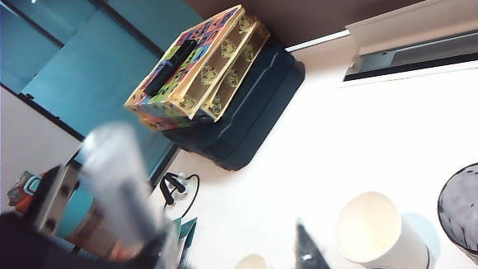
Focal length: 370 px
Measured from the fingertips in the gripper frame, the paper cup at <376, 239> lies 12 cm to the right, 26 cm down and 19 cm forward.
